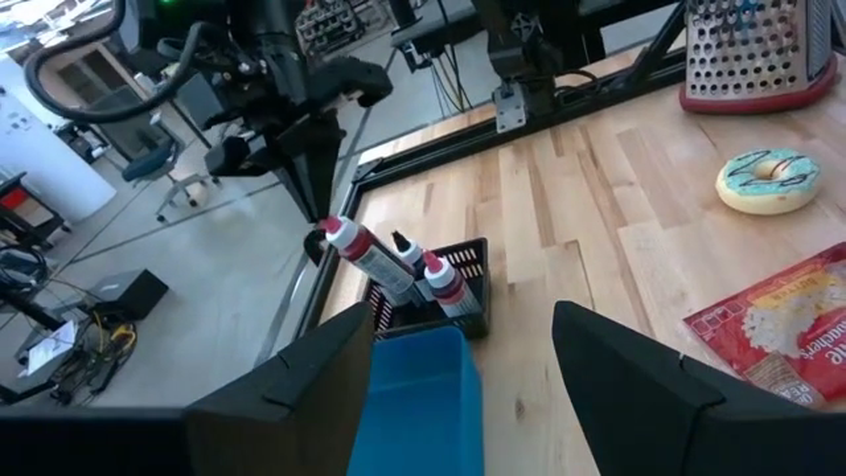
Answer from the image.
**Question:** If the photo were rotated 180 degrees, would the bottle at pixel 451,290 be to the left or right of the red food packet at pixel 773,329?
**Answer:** right

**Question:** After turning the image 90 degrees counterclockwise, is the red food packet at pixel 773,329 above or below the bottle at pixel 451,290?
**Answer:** above

